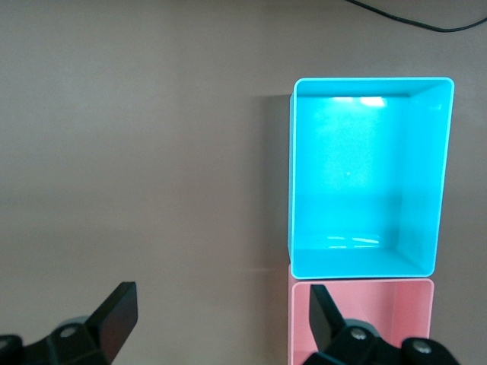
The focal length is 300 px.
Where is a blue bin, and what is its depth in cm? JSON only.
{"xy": [369, 148], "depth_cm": 55.2}
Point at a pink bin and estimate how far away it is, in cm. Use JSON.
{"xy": [396, 306], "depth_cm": 59.5}
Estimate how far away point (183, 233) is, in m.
0.576
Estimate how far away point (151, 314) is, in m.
0.604
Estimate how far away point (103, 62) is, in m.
0.523
